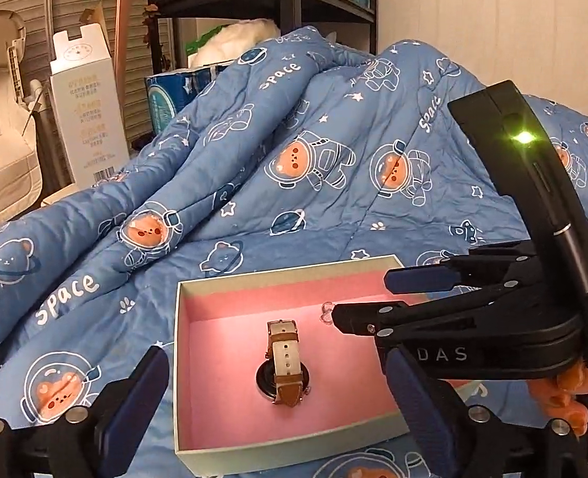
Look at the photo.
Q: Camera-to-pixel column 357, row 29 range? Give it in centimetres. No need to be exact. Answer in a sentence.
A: From the viewpoint of this photo, pixel column 357, row 29 is 120 cm away.
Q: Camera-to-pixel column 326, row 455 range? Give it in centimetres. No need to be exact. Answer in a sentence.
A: From the viewpoint of this photo, pixel column 326, row 455 is 17 cm away.
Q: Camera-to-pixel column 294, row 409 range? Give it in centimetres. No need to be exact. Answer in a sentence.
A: From the viewpoint of this photo, pixel column 294, row 409 is 21 cm away.
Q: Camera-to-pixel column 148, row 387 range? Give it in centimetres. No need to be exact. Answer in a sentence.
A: From the viewpoint of this photo, pixel column 148, row 387 is 9 cm away.
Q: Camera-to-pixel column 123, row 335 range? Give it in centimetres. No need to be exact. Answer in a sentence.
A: From the viewpoint of this photo, pixel column 123, row 335 is 25 cm away.
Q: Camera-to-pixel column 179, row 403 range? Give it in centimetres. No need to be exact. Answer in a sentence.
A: From the viewpoint of this photo, pixel column 179, row 403 is 17 cm away.
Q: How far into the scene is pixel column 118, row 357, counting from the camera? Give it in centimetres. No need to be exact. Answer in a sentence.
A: From the viewpoint of this photo, pixel column 118, row 357 is 23 cm away.
